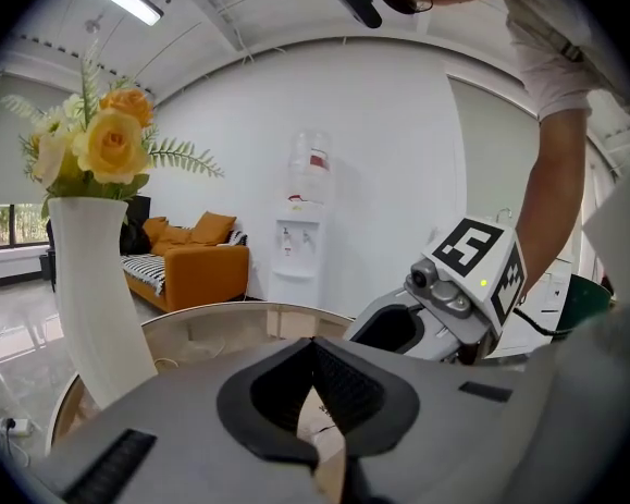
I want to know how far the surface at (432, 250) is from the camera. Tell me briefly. Somewhere near 152 mm.
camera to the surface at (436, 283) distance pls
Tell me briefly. I'd estimate 135 mm.
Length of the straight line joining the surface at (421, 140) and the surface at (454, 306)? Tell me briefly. Close to 1431 mm.
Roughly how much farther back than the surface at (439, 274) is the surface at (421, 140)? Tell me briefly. 855 mm.
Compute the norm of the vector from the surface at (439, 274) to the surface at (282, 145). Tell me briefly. Just about 1483 mm.
